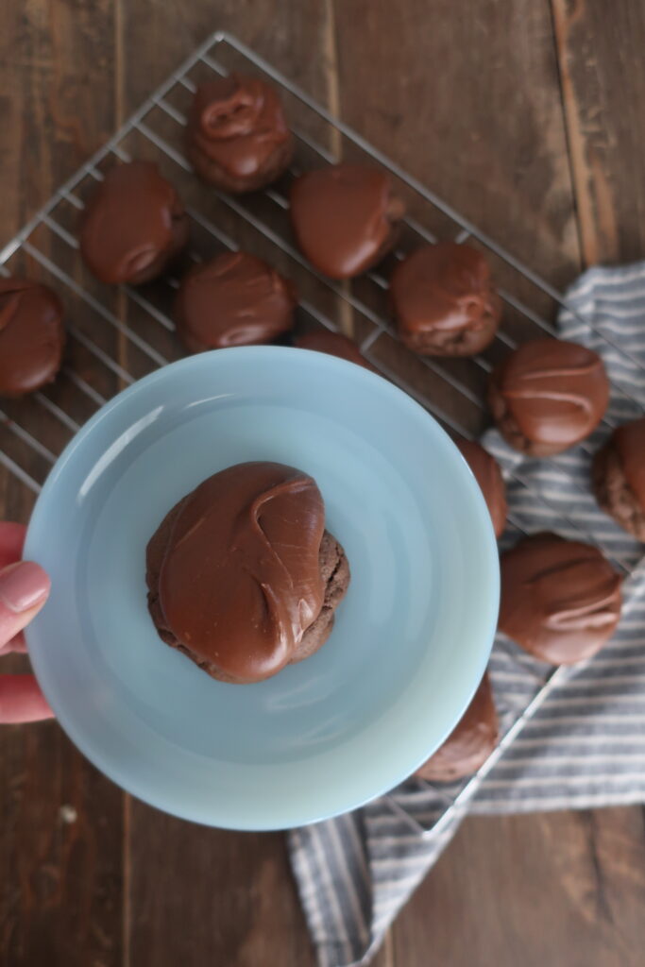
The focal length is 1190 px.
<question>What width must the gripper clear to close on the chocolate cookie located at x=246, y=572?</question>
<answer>~0.068 m</answer>
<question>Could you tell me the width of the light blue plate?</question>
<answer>~0.156 m</answer>
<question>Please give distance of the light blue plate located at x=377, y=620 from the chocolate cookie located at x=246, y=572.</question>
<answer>~0.058 m</answer>
